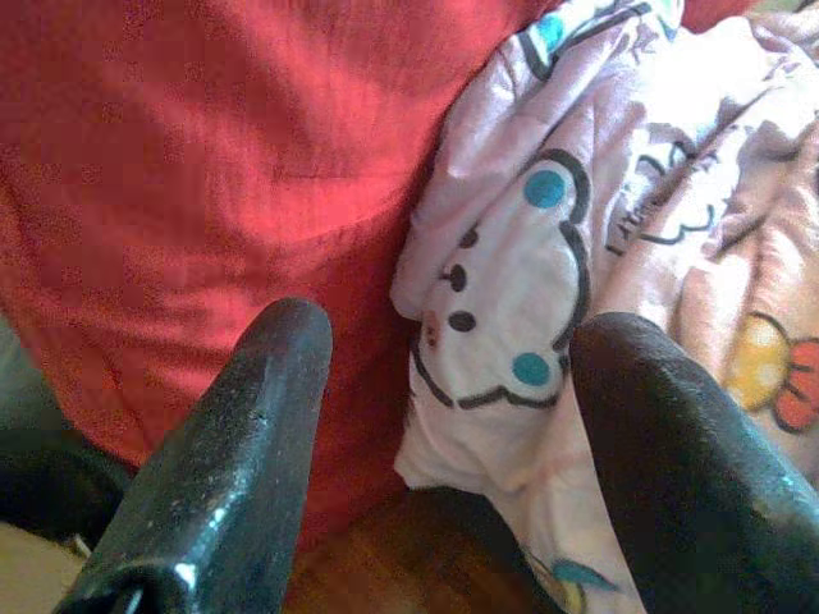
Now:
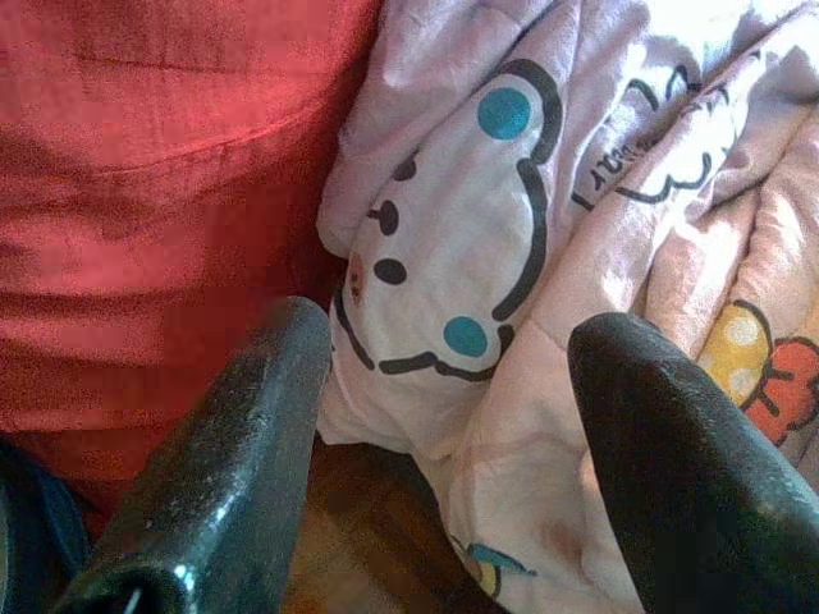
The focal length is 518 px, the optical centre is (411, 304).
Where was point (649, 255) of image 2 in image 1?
[676, 285]
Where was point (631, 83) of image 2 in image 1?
[641, 158]
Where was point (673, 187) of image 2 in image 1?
[687, 231]
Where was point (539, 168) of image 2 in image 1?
[577, 226]
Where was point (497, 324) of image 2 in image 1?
[556, 355]
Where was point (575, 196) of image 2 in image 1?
[608, 246]
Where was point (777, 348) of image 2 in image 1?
[794, 347]
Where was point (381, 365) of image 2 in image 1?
[459, 402]
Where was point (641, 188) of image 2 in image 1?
[660, 234]
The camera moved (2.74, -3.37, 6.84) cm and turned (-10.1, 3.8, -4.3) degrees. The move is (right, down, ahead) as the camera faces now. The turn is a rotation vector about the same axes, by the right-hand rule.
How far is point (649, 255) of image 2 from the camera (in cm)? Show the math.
In image 1: (676, 285)
Lens distortion: small
Without the rotation = (676, 285) rotated by (10.1, -3.8, 4.3) degrees = (642, 213)
Shift in y = 213 − 255 = -42 px
Pixels from centre = 213 − 304 = -91 px
Depth = (focal length × move down − pixels from centre × move ahead) ÷ shift = (518 × (-3.37) − (-91) × 6.84) ÷ (-42) = (-1745.66 − (-622.44)) ÷ (-42) = -1123.22 ÷ (-42) = 26.7 cm
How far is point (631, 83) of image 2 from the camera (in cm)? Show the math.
In image 1: (641, 158)
Lens distortion: small
Without the rotation = (641, 158) rotated by (10.1, -3.8, 4.3) degrees = (628, 77)
Shift in y = 77 − 83 = -6 px, too small to triangulate
Depth ≈ 27.6 cm
